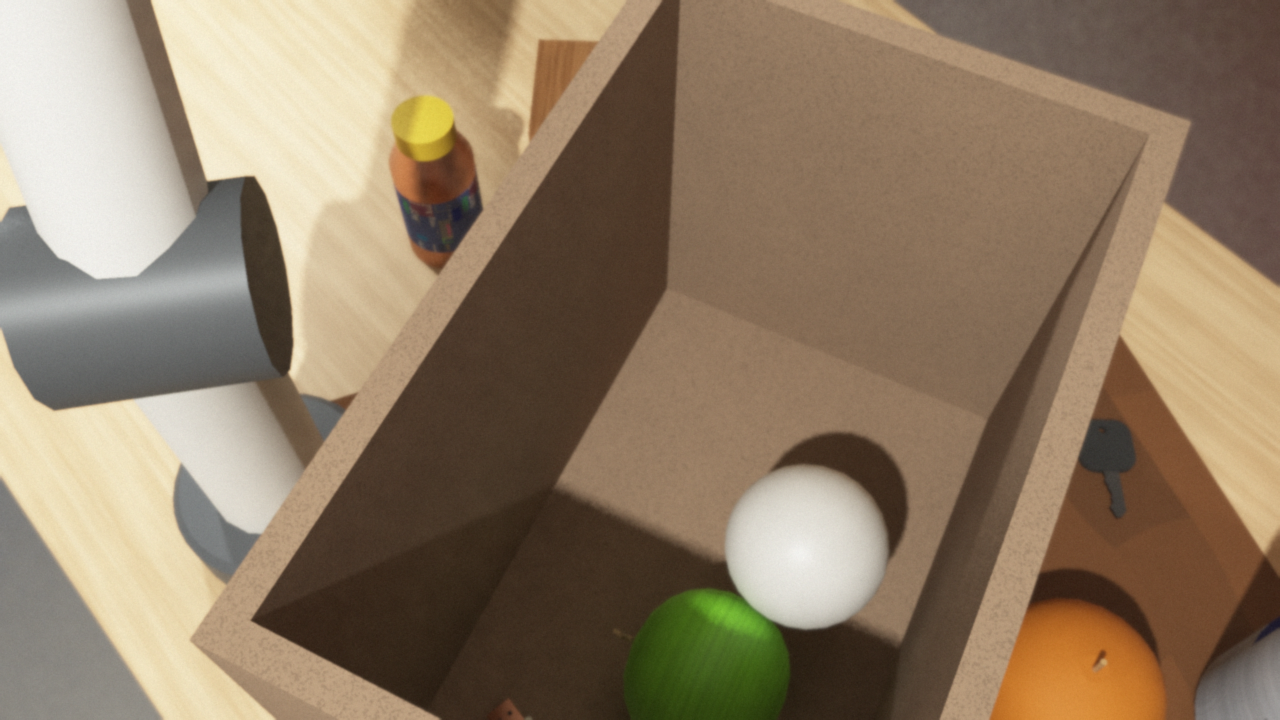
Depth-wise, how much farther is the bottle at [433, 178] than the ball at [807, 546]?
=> Roughly 5.0 in.
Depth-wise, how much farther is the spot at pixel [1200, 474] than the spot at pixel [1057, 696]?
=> Roughly 4.8 in.
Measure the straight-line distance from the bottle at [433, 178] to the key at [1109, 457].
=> Estimated: 14.1 in.
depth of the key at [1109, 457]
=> 23.3 in from the camera.
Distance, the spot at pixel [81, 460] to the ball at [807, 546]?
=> About 14.4 in, straight-line.
